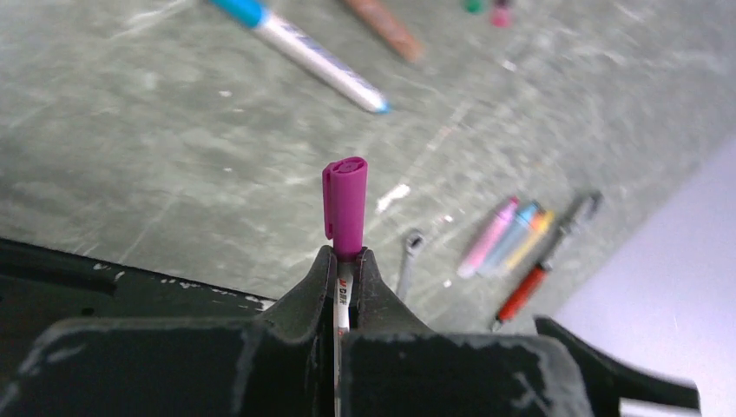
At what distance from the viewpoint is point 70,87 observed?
0.159m

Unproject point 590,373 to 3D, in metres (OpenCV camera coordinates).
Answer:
(0.184, 0.134, 0.305)

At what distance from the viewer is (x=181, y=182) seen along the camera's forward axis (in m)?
0.207

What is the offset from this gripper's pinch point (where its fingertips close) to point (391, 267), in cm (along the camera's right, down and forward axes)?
(3.0, 3.6, 20.7)

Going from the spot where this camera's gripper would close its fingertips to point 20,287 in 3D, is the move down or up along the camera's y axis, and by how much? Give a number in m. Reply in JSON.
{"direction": "down", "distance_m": 0.021}

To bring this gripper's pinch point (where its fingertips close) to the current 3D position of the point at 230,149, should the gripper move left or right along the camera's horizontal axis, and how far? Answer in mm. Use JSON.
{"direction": "left", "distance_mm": 71}

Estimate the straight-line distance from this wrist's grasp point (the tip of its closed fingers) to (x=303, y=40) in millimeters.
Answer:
113

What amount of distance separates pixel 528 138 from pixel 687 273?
57.6 centimetres

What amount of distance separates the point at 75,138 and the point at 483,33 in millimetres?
244

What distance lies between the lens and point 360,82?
8.60 inches

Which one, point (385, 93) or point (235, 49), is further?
point (385, 93)

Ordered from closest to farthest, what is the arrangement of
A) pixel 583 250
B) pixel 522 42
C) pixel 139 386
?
pixel 139 386
pixel 522 42
pixel 583 250

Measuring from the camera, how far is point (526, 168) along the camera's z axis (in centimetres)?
37.7

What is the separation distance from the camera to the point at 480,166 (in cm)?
33.7

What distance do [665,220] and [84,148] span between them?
905 mm

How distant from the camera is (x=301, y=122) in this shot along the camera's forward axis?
0.731 feet

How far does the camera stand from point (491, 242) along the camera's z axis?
400 millimetres

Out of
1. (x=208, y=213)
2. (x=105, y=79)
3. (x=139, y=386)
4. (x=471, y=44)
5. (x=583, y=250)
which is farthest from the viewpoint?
(x=583, y=250)

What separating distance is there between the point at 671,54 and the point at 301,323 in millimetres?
505

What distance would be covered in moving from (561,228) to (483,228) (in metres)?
0.157

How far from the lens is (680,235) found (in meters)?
0.704

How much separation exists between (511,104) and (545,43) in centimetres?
5.1

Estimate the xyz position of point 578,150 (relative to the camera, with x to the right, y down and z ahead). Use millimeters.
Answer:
(234, -66, 411)

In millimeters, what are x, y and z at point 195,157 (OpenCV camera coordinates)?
(-93, -29, 203)

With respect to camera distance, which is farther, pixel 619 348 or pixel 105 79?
pixel 619 348

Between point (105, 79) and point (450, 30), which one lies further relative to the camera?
point (450, 30)

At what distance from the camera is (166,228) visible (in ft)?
0.716
